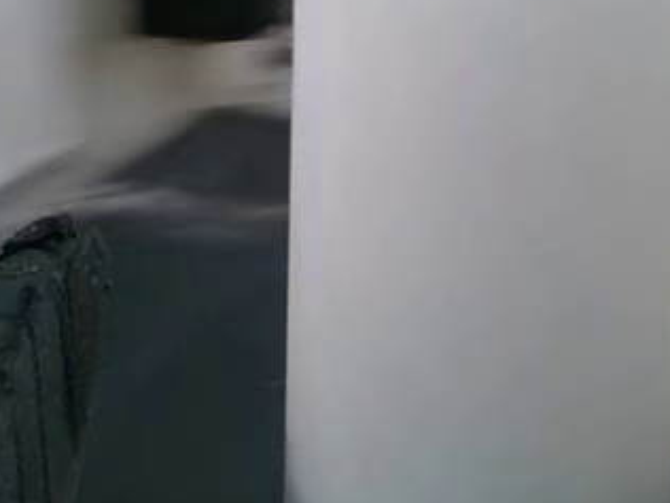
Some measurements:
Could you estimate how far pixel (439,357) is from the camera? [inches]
2.5
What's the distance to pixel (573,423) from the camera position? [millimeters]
64
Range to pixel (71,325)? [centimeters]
8.6
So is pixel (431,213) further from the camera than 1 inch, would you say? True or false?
True
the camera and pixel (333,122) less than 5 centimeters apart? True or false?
False
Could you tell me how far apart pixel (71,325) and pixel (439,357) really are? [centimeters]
4.1
